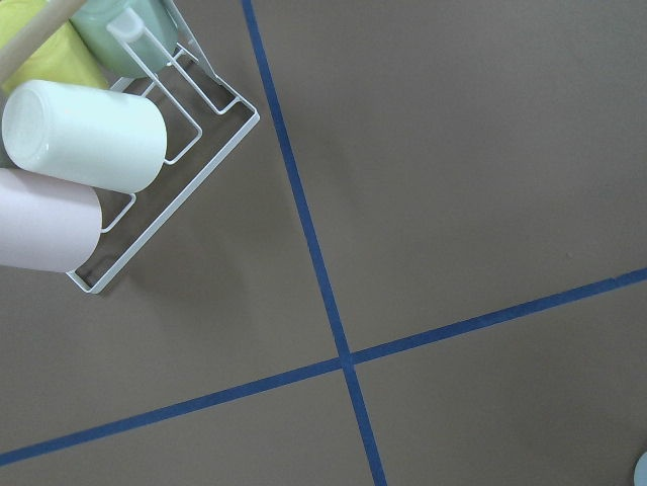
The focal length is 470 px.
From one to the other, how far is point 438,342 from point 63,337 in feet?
1.105

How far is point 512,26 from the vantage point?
44.2 cm

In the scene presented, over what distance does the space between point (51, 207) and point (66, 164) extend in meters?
0.035

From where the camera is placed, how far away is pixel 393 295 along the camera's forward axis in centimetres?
40.8

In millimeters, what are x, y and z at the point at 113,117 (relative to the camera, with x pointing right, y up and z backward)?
(-145, 88, -324)

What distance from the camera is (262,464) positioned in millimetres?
394

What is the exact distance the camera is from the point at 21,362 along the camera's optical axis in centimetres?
43.0

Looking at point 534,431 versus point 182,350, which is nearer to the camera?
point 534,431

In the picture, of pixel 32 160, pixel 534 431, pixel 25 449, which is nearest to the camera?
pixel 32 160

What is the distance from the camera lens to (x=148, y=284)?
16.97 inches

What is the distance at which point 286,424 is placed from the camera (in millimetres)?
398

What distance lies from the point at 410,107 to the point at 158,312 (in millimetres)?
298

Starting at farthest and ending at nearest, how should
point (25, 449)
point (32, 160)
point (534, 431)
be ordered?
point (25, 449)
point (534, 431)
point (32, 160)

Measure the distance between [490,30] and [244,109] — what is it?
245 mm

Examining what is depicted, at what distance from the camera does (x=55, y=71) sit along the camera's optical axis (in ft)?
1.029

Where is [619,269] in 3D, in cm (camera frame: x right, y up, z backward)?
(24.8, -2.0, -39.4)

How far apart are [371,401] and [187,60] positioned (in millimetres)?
366

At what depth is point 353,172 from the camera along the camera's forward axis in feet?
1.414

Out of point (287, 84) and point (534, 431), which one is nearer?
point (534, 431)

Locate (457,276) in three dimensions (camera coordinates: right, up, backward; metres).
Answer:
(0.115, -0.027, -0.406)

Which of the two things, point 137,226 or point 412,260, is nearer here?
point 412,260

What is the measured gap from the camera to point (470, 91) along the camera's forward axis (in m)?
0.434

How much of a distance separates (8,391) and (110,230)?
0.172 metres
